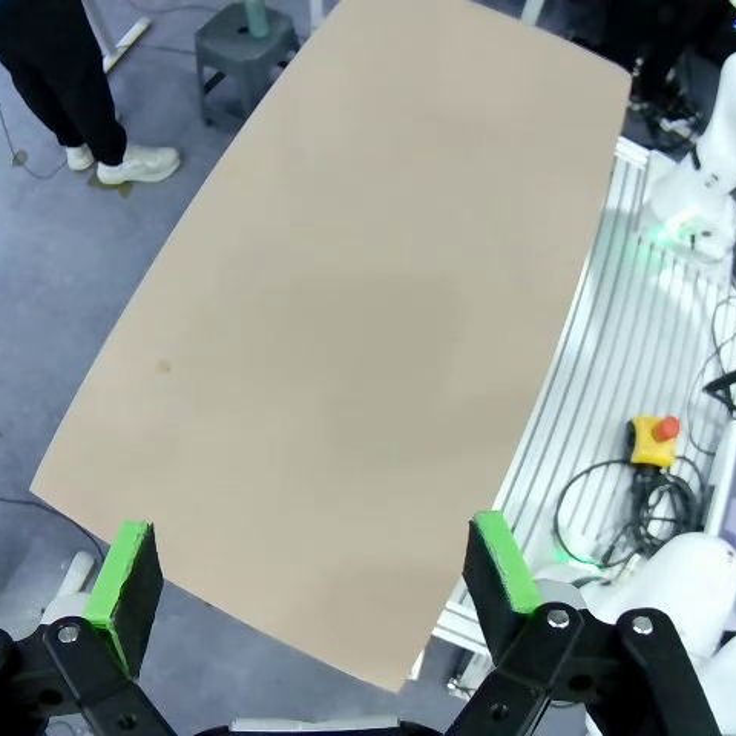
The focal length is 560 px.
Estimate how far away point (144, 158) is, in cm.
177.6
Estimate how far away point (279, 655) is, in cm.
150.5
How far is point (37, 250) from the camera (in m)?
1.828
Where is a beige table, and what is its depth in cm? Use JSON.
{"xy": [345, 339], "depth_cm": 77.5}
